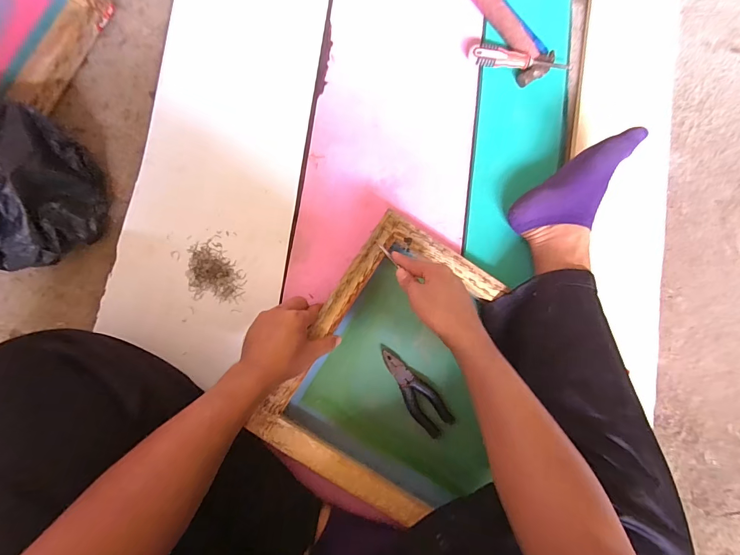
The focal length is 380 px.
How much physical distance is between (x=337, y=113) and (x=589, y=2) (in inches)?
21.37

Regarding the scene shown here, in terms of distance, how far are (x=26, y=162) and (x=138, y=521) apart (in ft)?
1.416

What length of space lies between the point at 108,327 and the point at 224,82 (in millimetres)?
403

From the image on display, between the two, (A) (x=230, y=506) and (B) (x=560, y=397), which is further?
(B) (x=560, y=397)

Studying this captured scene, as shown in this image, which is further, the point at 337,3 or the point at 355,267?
the point at 337,3

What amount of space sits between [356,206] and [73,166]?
38.8 cm

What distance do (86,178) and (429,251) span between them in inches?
19.41

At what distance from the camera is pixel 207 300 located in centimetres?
54.4

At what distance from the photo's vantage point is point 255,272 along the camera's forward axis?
1.852 ft

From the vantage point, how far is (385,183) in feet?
2.004

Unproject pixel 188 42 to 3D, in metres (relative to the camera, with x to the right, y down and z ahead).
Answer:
(-0.277, -0.360, 0.575)

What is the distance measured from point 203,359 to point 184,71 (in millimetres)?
433

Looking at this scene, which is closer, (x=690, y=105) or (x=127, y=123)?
(x=127, y=123)

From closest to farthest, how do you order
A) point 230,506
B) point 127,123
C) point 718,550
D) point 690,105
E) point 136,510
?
point 136,510
point 230,506
point 127,123
point 718,550
point 690,105

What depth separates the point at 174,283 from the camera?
1.767 ft

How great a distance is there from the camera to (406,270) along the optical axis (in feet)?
1.692

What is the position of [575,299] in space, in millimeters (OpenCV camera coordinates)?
(294, 32, 537)

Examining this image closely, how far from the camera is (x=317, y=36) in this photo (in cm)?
61.1

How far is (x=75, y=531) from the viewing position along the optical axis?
0.930 feet

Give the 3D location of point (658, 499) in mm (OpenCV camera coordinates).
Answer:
(304, 234, 396)

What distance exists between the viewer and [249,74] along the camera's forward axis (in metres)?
0.595

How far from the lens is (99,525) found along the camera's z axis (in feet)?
0.944

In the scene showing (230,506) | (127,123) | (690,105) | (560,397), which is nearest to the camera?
(230,506)
